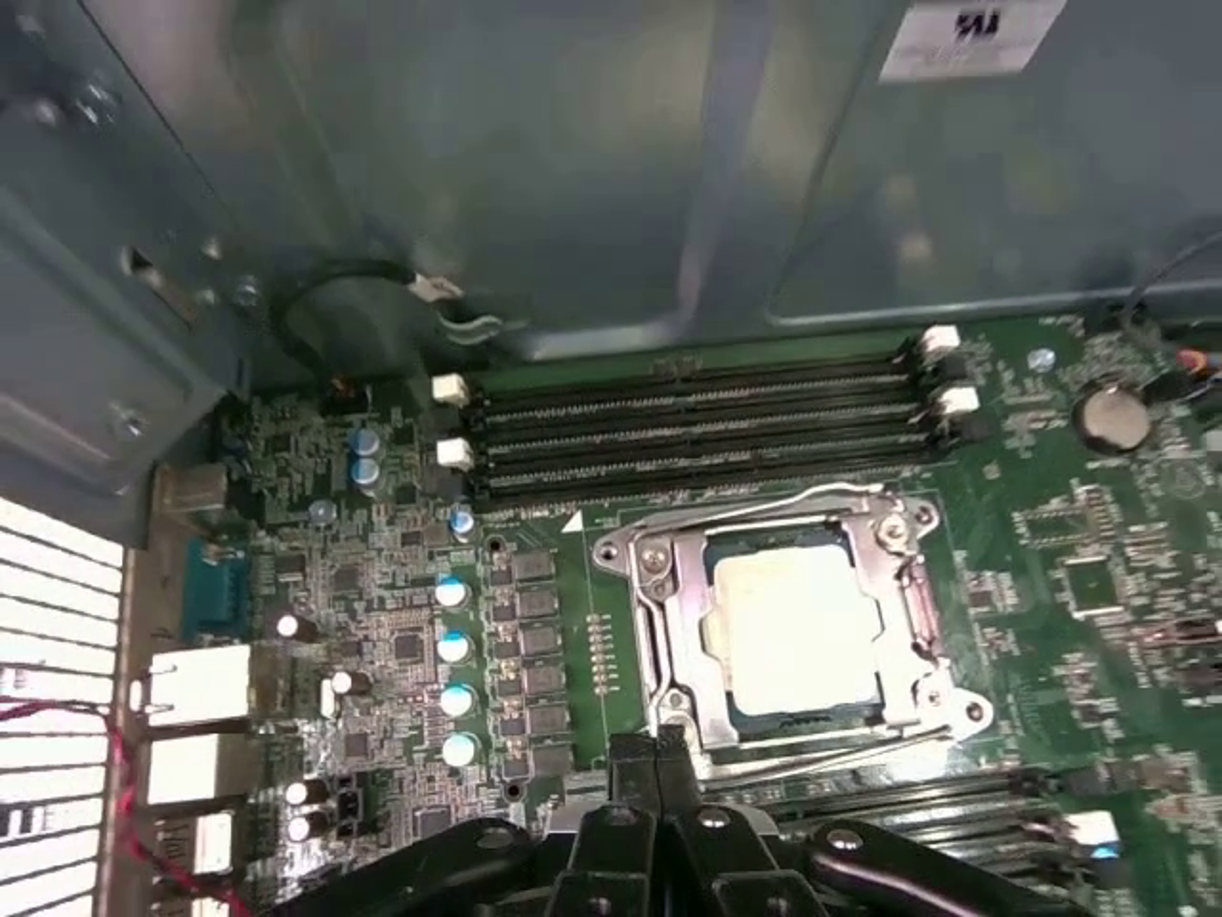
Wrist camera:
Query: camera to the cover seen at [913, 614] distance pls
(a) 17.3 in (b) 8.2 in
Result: b
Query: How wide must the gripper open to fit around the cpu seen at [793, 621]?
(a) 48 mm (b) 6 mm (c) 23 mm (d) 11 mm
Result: a
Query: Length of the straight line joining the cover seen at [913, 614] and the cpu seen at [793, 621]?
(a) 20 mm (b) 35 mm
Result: b
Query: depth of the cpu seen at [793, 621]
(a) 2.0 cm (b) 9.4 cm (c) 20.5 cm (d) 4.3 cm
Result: c
